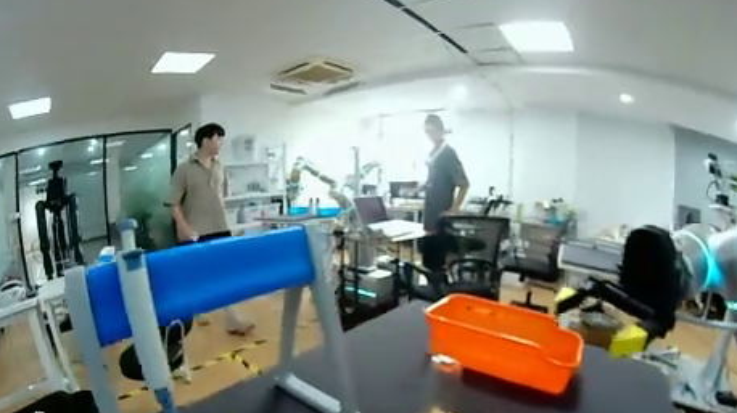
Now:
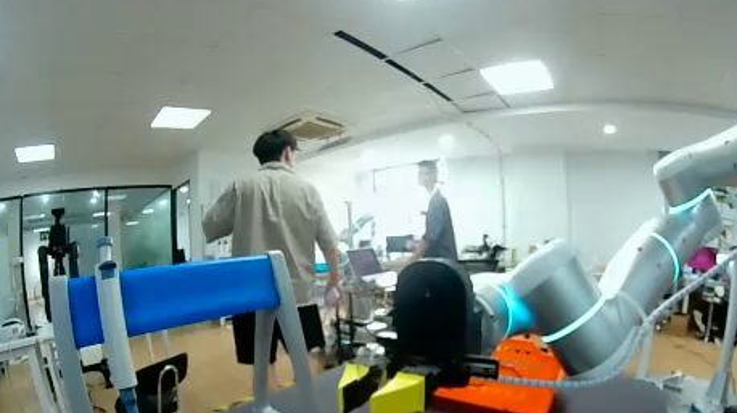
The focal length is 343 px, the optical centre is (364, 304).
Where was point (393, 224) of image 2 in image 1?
[398, 170]
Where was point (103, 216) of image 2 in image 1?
[101, 163]
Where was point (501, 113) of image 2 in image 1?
[516, 69]
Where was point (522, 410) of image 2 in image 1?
[541, 386]
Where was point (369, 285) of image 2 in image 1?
[376, 234]
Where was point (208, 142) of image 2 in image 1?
[210, 85]
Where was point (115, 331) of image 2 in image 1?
[145, 327]
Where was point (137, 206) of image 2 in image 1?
[136, 151]
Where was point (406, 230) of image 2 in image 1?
[410, 177]
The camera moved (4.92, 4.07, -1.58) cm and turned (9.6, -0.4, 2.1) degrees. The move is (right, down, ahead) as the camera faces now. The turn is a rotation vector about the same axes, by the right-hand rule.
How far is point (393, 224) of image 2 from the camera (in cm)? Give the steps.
Same point in image 1: (398, 170)
Lens distortion: too large to triangulate
Depth by eye ~ 628.3 cm
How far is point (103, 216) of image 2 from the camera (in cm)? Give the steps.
Same point in image 1: (101, 163)
Lens distortion: too large to triangulate
Depth by eye ~ 425.2 cm
